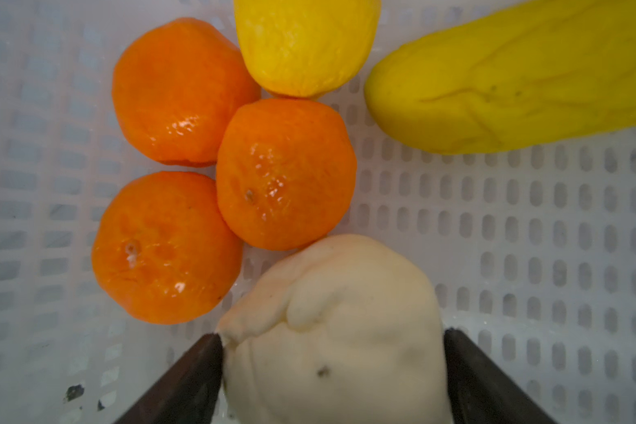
| claw alignment to the cream-white bulb located at (336, 325) (meters; use signs: + is right and up) | (0.00, 0.02) |
